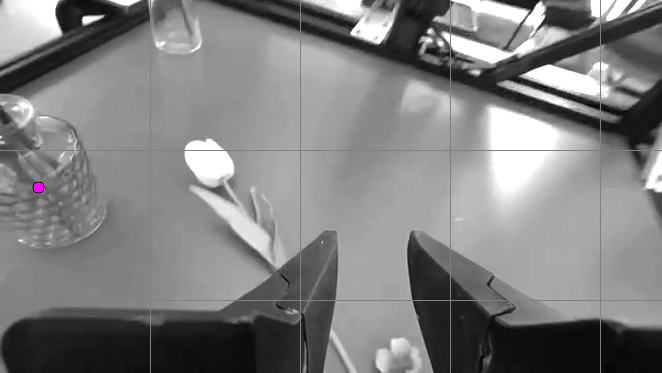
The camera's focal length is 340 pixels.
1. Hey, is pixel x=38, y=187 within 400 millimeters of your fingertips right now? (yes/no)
yes
